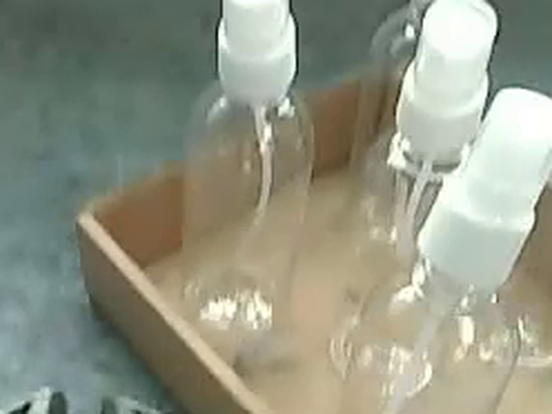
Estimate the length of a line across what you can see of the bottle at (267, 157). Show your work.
Actual size ≈ 3.8 cm
Opposite edges: (189, 150), (310, 162)
Size in the image = √((310 − 189)² + (162 − 150)²) = 122 px
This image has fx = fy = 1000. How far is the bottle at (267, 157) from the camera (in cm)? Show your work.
Depth = focal length × actual size / size in the image = 1000 × 3.8 / 122 = 31.1 cm
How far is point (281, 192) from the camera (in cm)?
31.1
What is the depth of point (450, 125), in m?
0.269
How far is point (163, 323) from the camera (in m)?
0.322
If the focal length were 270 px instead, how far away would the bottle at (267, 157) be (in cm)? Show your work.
Depth = focal length × actual size / size in the image = 270 × 3.8 / 122 = 8.4 cm
